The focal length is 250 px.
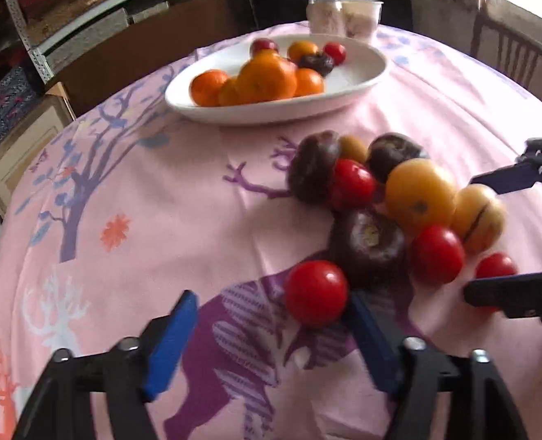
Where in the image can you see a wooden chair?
(519, 56)

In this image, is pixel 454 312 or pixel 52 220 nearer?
pixel 454 312

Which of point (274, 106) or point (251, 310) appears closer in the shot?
point (251, 310)

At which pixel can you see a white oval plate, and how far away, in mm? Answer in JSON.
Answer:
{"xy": [273, 115], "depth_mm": 184}

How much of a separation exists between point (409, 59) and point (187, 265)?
40.0 centimetres

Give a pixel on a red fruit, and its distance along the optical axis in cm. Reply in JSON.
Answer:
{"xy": [316, 293], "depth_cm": 10.0}

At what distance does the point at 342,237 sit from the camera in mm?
118

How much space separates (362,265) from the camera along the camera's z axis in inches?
4.28

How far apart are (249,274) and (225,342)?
3.9cm

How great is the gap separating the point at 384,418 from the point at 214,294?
109mm

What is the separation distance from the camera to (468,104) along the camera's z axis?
200mm

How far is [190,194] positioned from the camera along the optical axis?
179 millimetres

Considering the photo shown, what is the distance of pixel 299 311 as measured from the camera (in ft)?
0.335

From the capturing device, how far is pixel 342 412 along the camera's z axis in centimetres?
8.5

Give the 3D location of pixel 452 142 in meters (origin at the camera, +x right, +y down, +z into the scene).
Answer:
(0.158, -0.070, 0.171)

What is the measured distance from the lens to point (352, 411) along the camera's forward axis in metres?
0.085

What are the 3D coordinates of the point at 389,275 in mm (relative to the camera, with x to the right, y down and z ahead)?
(57, 26, 109)

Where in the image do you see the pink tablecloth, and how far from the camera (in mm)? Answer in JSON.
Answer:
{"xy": [150, 207], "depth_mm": 179}

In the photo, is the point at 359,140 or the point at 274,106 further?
the point at 274,106

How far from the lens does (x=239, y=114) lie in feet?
0.599

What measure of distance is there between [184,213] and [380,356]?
147 millimetres
